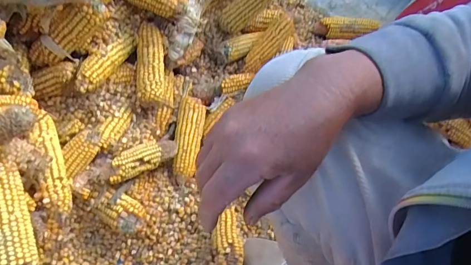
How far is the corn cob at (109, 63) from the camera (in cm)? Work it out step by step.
Edge pixels: (76, 90), (131, 34)
True span ≈ 13.9 cm
Span in the image = √((131 − 76)² + (90 − 34)²) = 78 px
Focal length ≈ 380 px
Depth = focal length × true span ÷ span in the image = 380 × 13.9 ÷ 78 = 67.7 cm
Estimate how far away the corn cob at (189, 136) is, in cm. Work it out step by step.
Edge pixels: (195, 97), (180, 175)
True span ≈ 15.1 cm
Span in the image = √((195 − 180)² + (175 − 97)²) = 79 px
Depth = focal length × true span ÷ span in the image = 380 × 15.1 ÷ 79 = 72.6 cm
